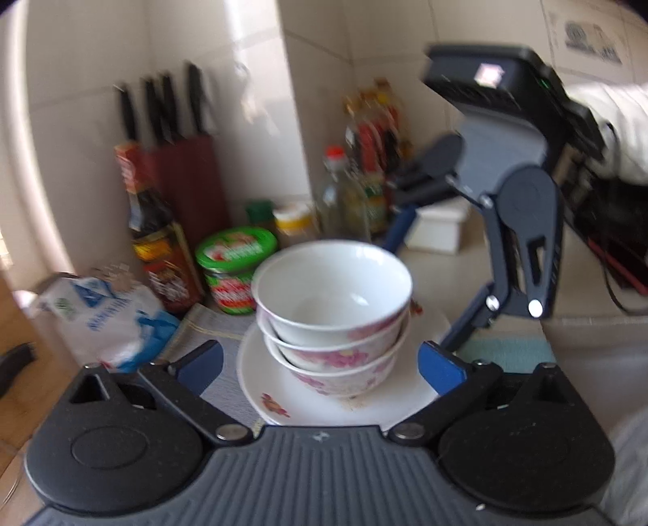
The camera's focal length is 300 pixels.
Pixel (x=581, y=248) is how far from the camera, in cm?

37.1 cm.

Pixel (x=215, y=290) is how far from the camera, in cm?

37.0 cm.

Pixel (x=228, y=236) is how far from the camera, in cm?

40.5 cm.

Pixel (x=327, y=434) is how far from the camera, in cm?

5.7 cm.

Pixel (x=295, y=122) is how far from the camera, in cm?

37.5 cm.

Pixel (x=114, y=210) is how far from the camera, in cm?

36.0 cm.

